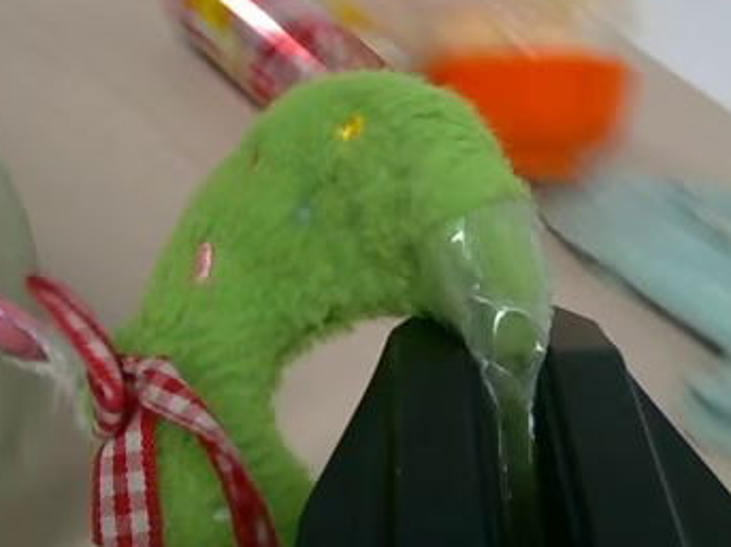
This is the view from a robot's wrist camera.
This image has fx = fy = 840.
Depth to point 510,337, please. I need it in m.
roughly 0.079 m
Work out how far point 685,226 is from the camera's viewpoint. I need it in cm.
roughly 42.6 cm
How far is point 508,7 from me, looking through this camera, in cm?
roughly 37.3 cm
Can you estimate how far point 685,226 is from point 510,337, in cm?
roughly 38.0 cm
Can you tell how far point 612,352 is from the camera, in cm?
roughly 8.1 cm
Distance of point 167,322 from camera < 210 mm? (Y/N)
Y
